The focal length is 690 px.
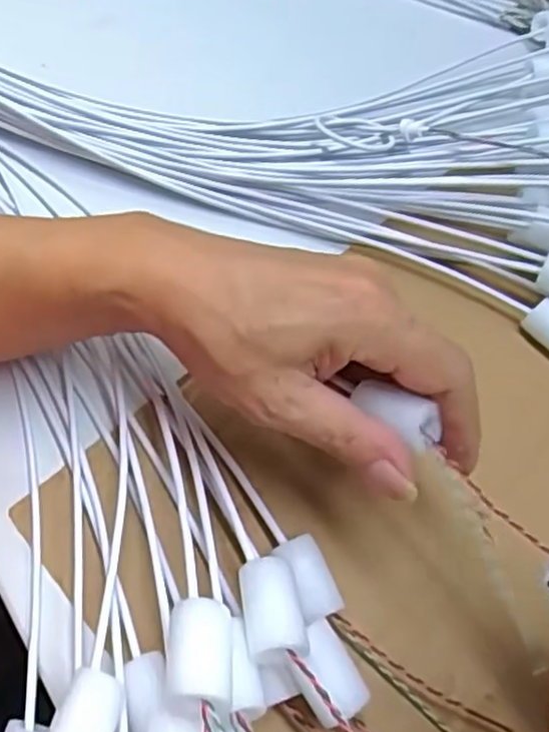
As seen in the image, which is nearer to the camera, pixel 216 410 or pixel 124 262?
pixel 124 262

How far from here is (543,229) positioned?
1.276 feet

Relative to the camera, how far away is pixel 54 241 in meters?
0.277

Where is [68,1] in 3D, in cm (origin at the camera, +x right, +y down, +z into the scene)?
(-19.4, -34.5, 60.1)

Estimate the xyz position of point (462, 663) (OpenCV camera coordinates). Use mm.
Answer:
(77, 124, 320)

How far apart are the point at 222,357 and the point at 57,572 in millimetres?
130

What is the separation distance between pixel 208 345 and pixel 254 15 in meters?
0.469

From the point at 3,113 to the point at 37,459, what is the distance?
222mm

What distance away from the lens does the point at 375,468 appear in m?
0.272

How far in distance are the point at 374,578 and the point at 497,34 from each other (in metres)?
0.440

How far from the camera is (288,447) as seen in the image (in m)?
0.346

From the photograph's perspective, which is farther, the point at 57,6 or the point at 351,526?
the point at 57,6

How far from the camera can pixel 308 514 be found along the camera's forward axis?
0.337m

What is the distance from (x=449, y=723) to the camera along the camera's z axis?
300 mm

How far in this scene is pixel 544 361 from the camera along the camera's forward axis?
39.9cm

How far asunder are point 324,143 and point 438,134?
68 mm

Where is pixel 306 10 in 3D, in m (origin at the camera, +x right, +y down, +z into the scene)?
(0.028, -0.315, 0.588)

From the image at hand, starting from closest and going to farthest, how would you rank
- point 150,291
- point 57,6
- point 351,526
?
1. point 150,291
2. point 351,526
3. point 57,6

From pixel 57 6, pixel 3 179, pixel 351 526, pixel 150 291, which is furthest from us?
pixel 57 6

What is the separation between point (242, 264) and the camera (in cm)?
26.7

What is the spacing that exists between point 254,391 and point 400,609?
13.3 centimetres

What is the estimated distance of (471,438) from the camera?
28.4 cm

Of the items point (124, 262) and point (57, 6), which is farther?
point (57, 6)
